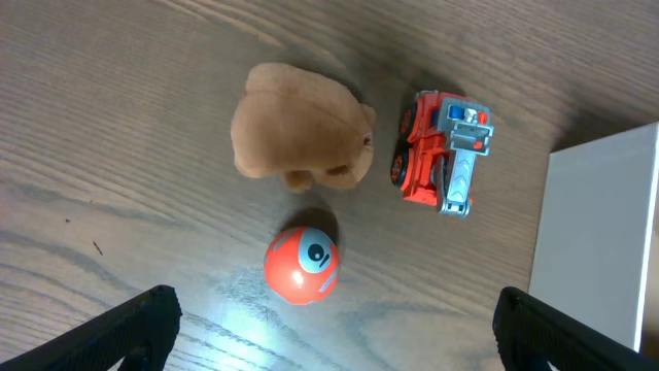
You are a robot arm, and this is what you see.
How far ahead of your fingertips is the brown plush toy, counting only the way the gripper faces? Measure in cm. A rough figure will do.
Answer: 14cm.
Given the gripper's current pointing direction, how far ahead of the fingertips is the orange ball? Measure in cm. A rough figure will do.
Answer: 12cm.
The orange ball, left or right of the fingertips, and how much? Measure in cm. A rough figure will do.
Answer: Left 2cm.
Does the end effector need a leftward or rightward shift to align with the brown plush toy?
Answer: Left.
